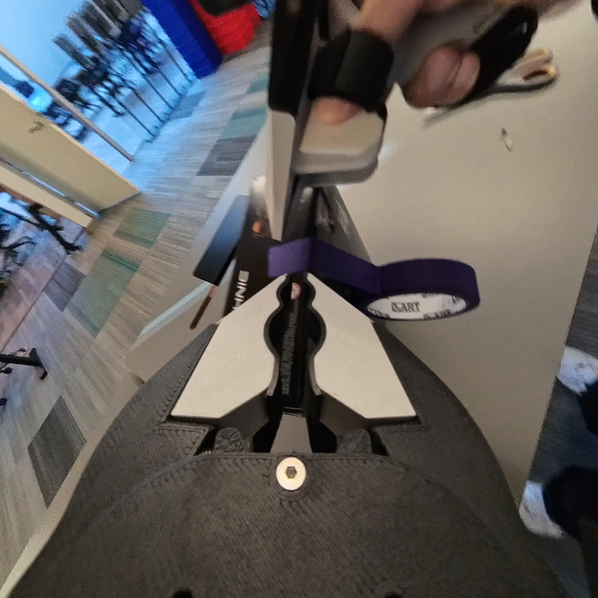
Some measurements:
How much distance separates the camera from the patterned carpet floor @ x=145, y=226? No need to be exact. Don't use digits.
two hundred fifty-six centimetres

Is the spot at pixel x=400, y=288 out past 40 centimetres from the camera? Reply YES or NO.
NO

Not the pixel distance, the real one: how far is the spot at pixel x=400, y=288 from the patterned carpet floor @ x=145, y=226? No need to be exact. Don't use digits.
two hundred ninety-seven centimetres

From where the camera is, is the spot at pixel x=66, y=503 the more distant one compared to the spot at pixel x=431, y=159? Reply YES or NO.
YES

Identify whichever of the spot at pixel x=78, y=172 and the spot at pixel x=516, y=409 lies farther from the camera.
the spot at pixel x=78, y=172

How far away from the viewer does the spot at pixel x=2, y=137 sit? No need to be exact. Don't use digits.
two hundred thirty-five centimetres

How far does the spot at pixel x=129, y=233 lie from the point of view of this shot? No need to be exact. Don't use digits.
two hundred sixty-seven centimetres

